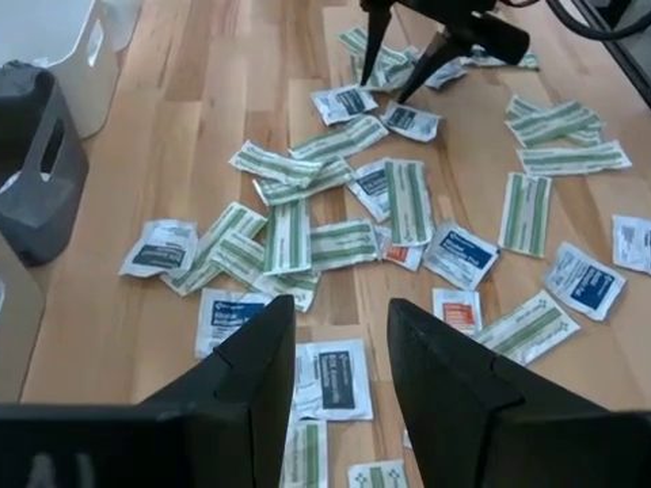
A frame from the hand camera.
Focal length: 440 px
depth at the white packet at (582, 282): 32.0 cm
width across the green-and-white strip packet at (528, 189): 3.4 cm
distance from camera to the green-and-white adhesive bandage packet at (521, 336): 29.7 cm
